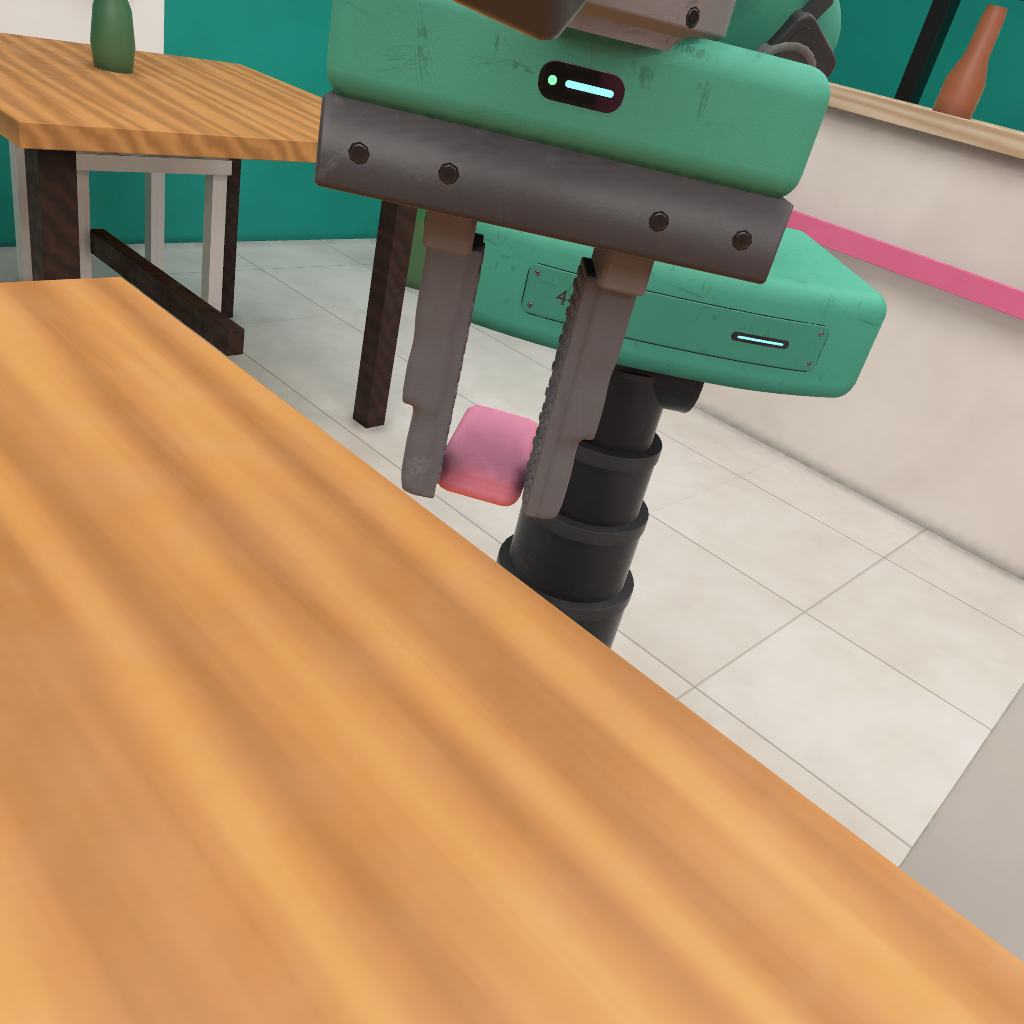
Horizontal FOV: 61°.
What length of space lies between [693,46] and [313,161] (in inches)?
66.57

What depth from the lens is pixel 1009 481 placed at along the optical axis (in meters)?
2.280

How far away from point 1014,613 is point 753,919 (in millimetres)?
2183

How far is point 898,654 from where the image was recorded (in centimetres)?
187.9

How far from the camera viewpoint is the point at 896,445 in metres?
2.460

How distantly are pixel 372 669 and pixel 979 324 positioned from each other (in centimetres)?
232.8

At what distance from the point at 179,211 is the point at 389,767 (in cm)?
325.4

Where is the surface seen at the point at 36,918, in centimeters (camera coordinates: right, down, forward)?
(-13.6, 11.6, 24.8)

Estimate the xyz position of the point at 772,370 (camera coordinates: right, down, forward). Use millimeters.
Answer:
(225, -122, 750)

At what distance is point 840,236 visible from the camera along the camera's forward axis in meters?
2.363

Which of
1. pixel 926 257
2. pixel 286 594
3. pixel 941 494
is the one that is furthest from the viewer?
pixel 941 494

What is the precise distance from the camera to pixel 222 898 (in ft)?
0.870

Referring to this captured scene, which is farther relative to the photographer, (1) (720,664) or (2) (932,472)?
(2) (932,472)

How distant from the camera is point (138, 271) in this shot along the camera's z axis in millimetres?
2113

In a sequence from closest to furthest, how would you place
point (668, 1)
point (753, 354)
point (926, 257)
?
point (668, 1) → point (753, 354) → point (926, 257)

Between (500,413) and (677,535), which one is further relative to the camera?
(677,535)

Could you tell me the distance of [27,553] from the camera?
0.381 meters

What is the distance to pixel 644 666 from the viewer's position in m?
1.656

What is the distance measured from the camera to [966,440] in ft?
7.641

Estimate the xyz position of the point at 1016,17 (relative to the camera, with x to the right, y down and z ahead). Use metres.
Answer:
(2.052, -2.011, 3.538)

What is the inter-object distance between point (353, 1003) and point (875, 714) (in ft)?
5.374

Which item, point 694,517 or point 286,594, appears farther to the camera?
point 694,517

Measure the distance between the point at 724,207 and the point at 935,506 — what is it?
249.3 cm
